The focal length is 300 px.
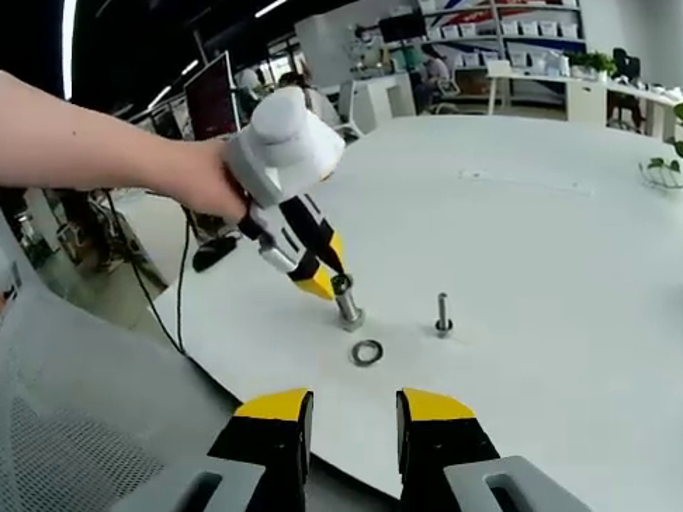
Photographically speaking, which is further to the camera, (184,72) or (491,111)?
(184,72)

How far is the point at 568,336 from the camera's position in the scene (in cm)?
24.7

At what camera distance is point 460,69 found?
432.6 cm

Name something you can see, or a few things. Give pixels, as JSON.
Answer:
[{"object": "shelves", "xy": [529, 30]}]

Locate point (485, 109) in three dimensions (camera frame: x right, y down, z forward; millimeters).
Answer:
(2326, -2396, 3994)

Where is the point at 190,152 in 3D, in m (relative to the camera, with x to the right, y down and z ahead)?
(-0.123, -0.085, 0.210)

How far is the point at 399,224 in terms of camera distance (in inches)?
20.12

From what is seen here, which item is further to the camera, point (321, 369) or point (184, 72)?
point (184, 72)

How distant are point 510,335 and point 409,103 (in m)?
4.270

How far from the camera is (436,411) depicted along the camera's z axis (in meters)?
0.087

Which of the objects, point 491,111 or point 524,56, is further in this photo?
point 524,56

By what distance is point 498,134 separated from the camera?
0.776m

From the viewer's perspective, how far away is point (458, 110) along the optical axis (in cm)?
412.6

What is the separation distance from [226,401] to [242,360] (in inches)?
2.36

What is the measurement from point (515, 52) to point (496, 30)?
509mm

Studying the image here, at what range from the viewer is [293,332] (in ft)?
1.237

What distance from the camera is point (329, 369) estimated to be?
31.5cm

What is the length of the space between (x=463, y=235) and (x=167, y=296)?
576mm
